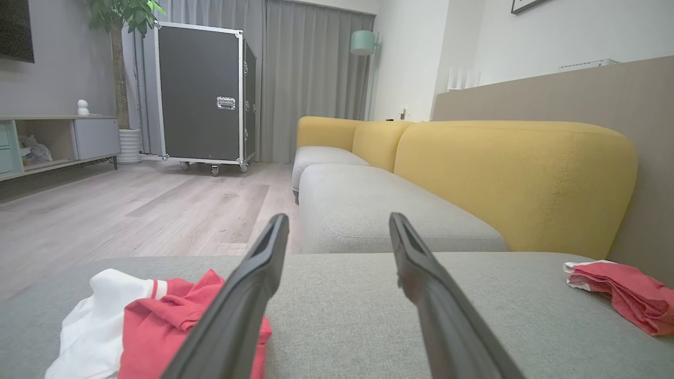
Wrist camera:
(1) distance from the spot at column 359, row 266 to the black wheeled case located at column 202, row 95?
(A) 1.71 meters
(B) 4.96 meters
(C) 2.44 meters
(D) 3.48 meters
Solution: C
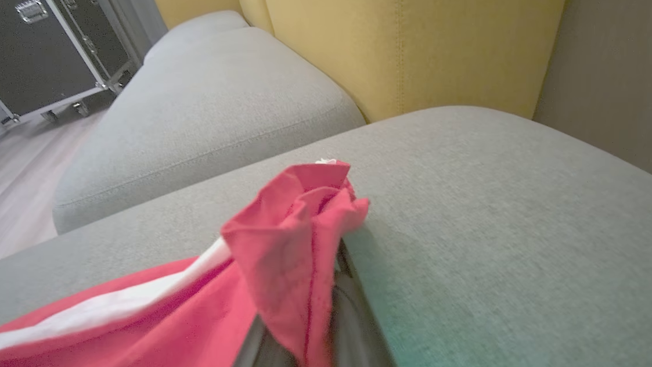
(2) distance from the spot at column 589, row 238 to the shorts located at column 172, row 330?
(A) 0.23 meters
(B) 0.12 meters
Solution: A
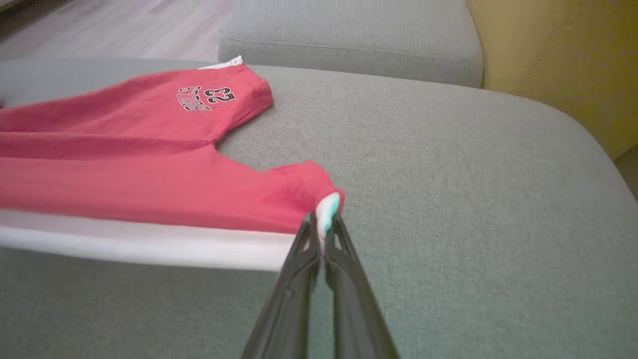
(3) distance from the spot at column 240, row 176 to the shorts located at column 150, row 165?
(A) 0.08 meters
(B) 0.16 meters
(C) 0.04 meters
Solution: A
